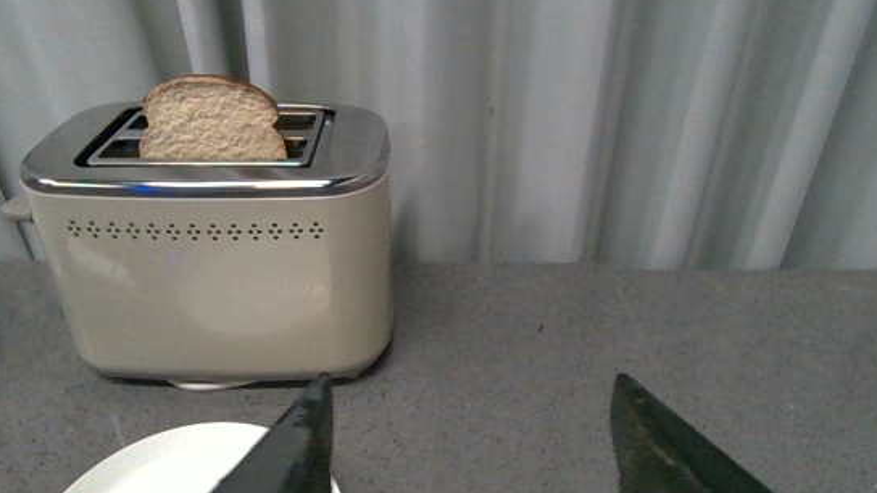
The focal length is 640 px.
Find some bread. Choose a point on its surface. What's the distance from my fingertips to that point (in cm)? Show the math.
Where the fingertips would meet: pixel (457, 390), depth ≈ 10.0 cm
Bread: pixel (203, 116), depth ≈ 44.8 cm
Forward = object depth − fingertip depth = 44.8 − 10.0 = 34.8 cm
Right of the fingertips ≈ -15.0 cm
Down from the fingertips ≈ -11.3 cm
Total distance = √(forward² + right² + down²) = √(34.8² + (-15.0)² + (-11.3)²) = 39.5 cm
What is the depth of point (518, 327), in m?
0.573
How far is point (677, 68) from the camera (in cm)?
59.1
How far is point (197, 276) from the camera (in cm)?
43.9
